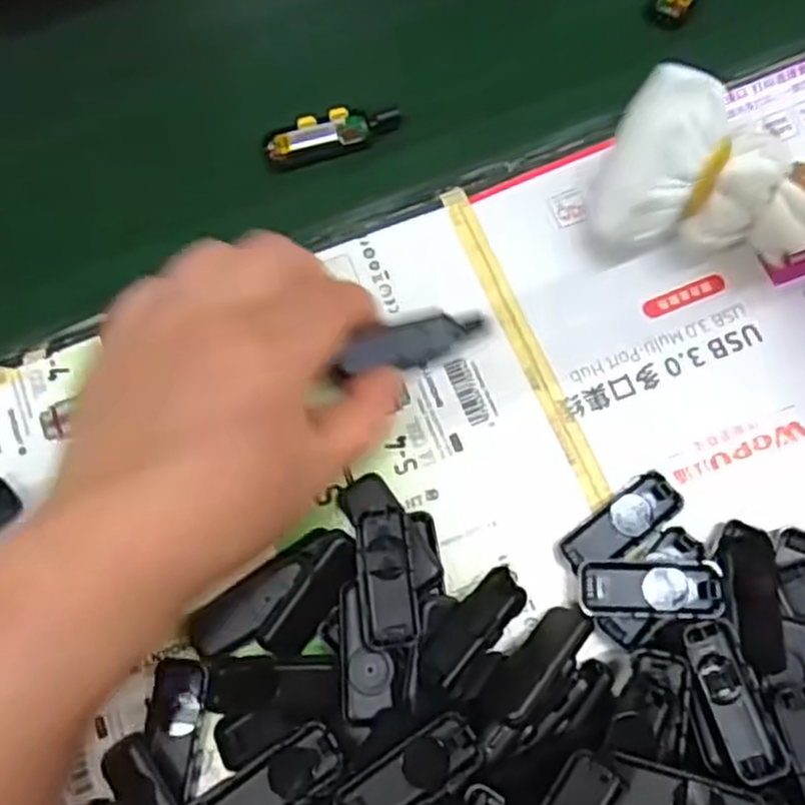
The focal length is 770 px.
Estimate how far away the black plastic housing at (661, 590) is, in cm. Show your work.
Opposite edges: (579, 588), (723, 592)
Physical size ≈ 4.8 cm
Size in pixels = √((723 - 579)² + (592 - 588)²) = 144 px
Depth = focal length · physical size / size in pixels = 770 · 4.8 / 144 = 25.7 cm
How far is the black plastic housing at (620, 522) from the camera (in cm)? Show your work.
Opposite edges: (568, 566), (671, 485)
Physical size ≈ 4.6 cm
Size in pixels = √((671 - 568)² + (566 - 485)²) = 131 px
Depth = focal length · physical size / size in pixels = 770 · 4.6 / 131 = 27.0 cm
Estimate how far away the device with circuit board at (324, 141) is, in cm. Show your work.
Opposite edges: (263, 152), (400, 113)
Physical size ≈ 6.1 cm
Size in pixels = √((400 - 263)² + (152 - 113)²) = 142 px
Depth = focal length · physical size / size in pixels = 770 · 6.1 / 142 = 33.1 cm
